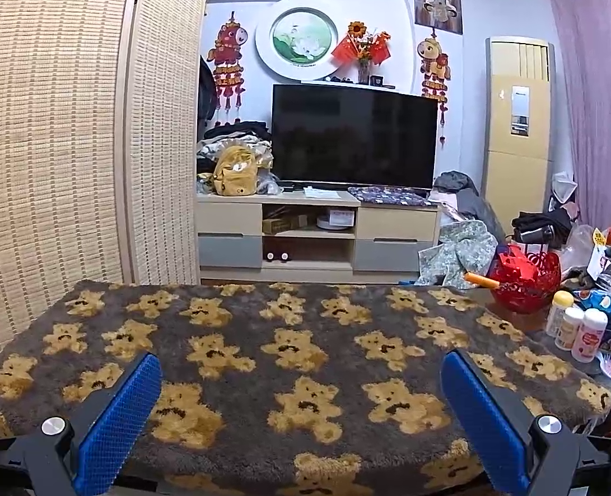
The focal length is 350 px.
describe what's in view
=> A living room with a flat-screen TV on a cabinet, red hanging decorations on the wall, a woven screen on the left, and a patterned fuzzy blanket in front with clutter along the right side.
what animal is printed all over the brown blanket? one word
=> Bear
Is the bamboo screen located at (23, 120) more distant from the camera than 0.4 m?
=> Yep
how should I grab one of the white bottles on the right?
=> Close the jaws gently around the bottle's body and keep it upright, taking care not to knock its neighbours.
